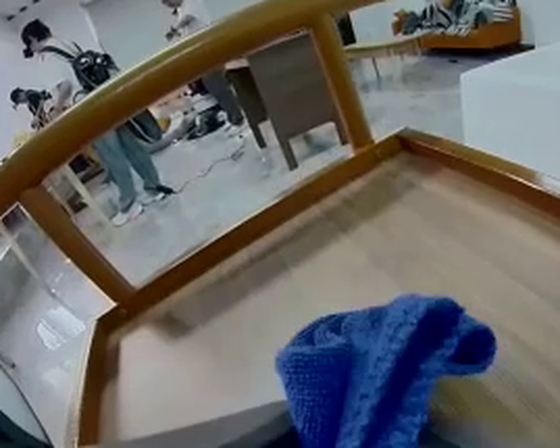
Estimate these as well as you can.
<question>From where the camera is, is the spot at pixel (x=390, y=142) the more distant one compared to the spot at pixel (x=323, y=307)? Return a boolean.</question>
<answer>true</answer>
<question>Does the spot at pixel (x=440, y=205) appear closer to the camera than the spot at pixel (x=142, y=253) in this picture? Return a boolean.</question>
<answer>true</answer>
<question>Does the spot at pixel (x=121, y=336) appear closer to the camera than the spot at pixel (x=148, y=265) in this picture? Return a boolean.</question>
<answer>true</answer>
<question>Quick one: depth of the spot at pixel (x=506, y=28)? A rough figure will do.</question>
<answer>Maybe 2680 mm.</answer>
